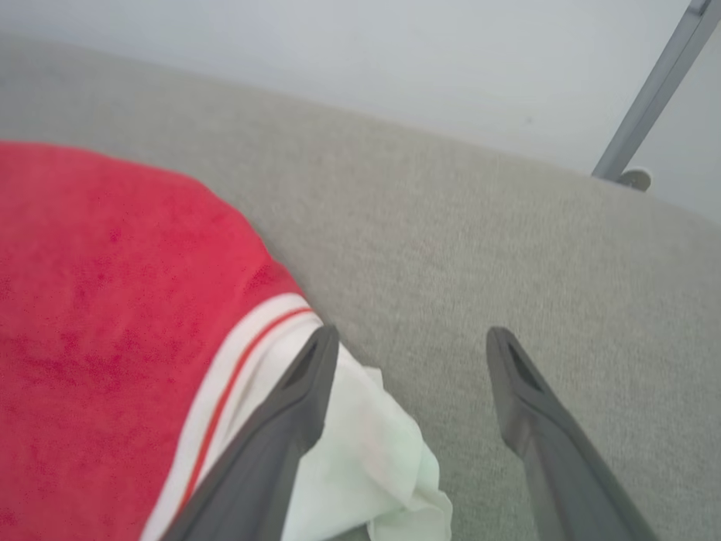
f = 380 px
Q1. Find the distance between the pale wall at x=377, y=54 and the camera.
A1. roughly 0.440 m

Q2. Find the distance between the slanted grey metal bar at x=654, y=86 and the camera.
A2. roughly 0.380 m

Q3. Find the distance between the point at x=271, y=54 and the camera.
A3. roughly 0.482 m

